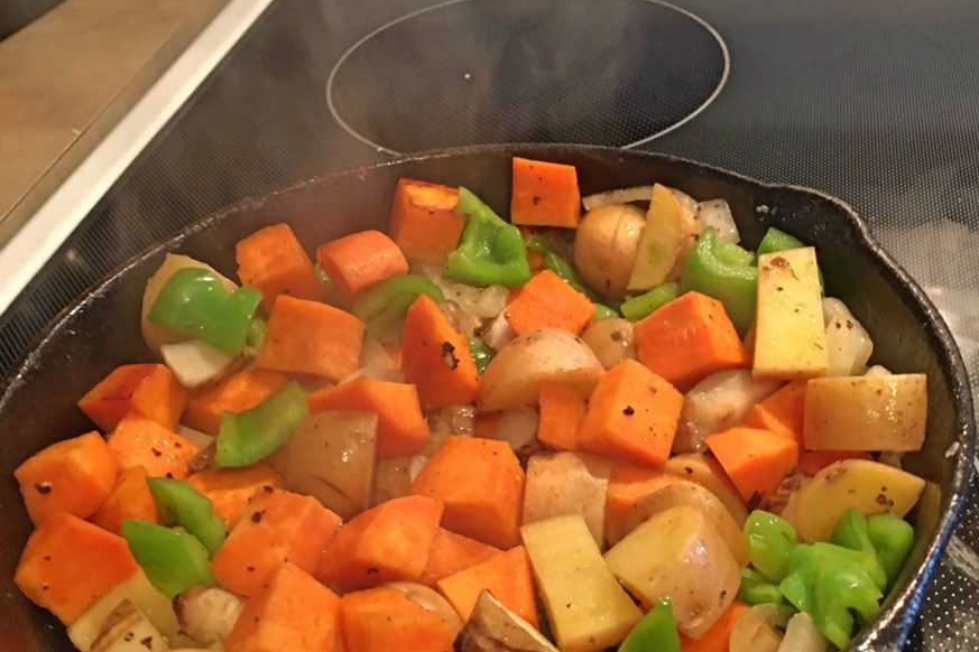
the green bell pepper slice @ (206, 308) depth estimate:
498 millimeters.
